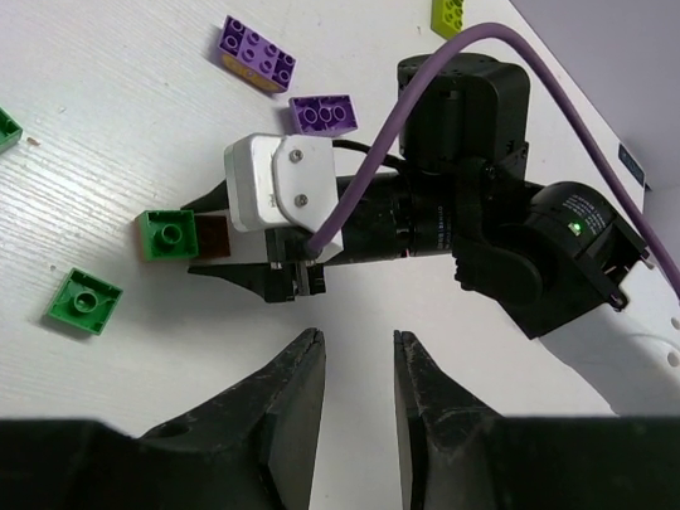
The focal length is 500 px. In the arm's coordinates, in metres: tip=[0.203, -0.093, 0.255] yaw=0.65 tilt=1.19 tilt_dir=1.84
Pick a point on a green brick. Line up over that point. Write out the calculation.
Green brick: at (85, 302)
Where the gripper would land: (122, 351)
Offset right in the picture: about -0.027 m
Offset up in the picture: about 0.029 m
Picture right, in the arm's axes = (cos(yaw), sin(yaw)) = (cos(0.65), sin(0.65)) = (0.796, 0.605)
Picture up, in the arm's axes = (-sin(yaw), cos(yaw)) = (-0.605, 0.796)
Move = offset right * picture right + offset up * picture up = -0.027 * (0.796, 0.605) + 0.029 * (-0.605, 0.796) = (-0.039, 0.007) m
New position = tip + move = (0.203, -0.093) + (-0.039, 0.007) = (0.164, -0.086) m
Length of the move = sqrt((-0.039)^2 + 0.007^2) = 0.040 m
Lined up already (within 0.02 m)? 0.040 >= 0.02, so no
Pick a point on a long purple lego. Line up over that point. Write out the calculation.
Long purple lego: at (252, 57)
Where the gripper would land: (122, 351)
Offset right in the picture: about 0.069 m
Offset up in the picture: about 0.231 m
Picture right, in the arm's axes = (cos(yaw), sin(yaw)) = (cos(0.65), sin(0.65)) = (0.796, 0.605)
Picture up, in the arm's axes = (-sin(yaw), cos(yaw)) = (-0.605, 0.796)
Move = offset right * picture right + offset up * picture up = 0.069 * (0.796, 0.605) + 0.231 * (-0.605, 0.796) = (-0.085, 0.226) m
New position = tip + move = (0.203, -0.093) + (-0.085, 0.226) = (0.118, 0.133) m
Length of the move = sqrt((-0.085)^2 + 0.226^2) = 0.241 m
Lined up already (within 0.02 m)? 0.241 >= 0.02, so no
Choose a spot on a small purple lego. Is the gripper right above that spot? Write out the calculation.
Small purple lego: at (319, 116)
Where the gripper would land: (122, 351)
Offset right in the picture: about 0.134 m
Offset up in the picture: about 0.202 m
Picture right, in the arm's axes = (cos(yaw), sin(yaw)) = (cos(0.65), sin(0.65)) = (0.796, 0.605)
Picture up, in the arm's axes = (-sin(yaw), cos(yaw)) = (-0.605, 0.796)
Move = offset right * picture right + offset up * picture up = 0.134 * (0.796, 0.605) + 0.202 * (-0.605, 0.796) = (-0.016, 0.242) m
New position = tip + move = (0.203, -0.093) + (-0.016, 0.242) = (0.187, 0.149) m
Length of the move = sqrt((-0.016)^2 + 0.242^2) = 0.243 m
Lined up (within 0.02 m)? 0.243 >= 0.02, so no
